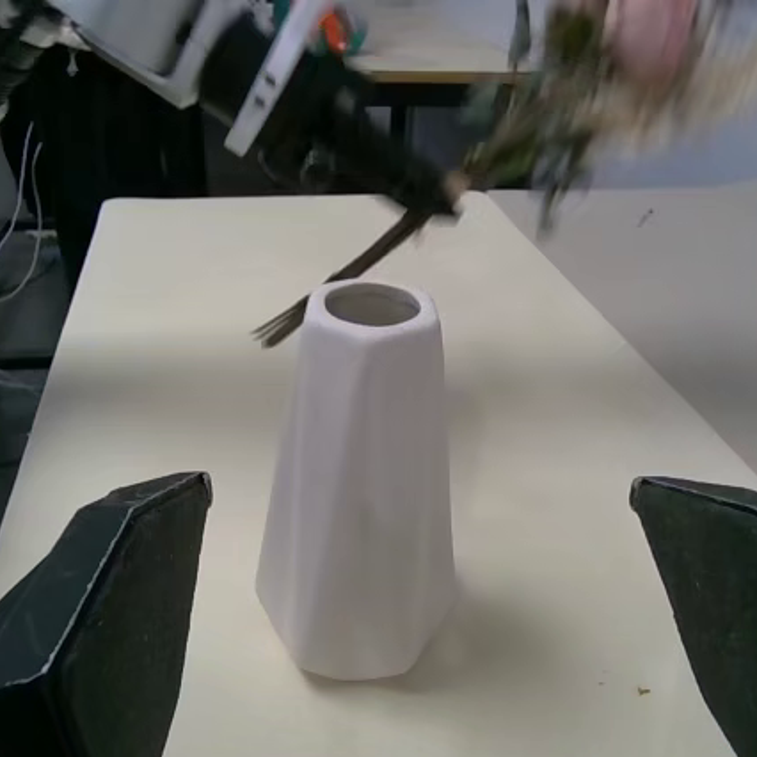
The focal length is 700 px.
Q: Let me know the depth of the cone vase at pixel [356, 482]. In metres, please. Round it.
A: 0.22m
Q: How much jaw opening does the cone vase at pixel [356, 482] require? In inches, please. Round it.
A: 2in
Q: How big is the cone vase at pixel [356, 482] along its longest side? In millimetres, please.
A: 145mm
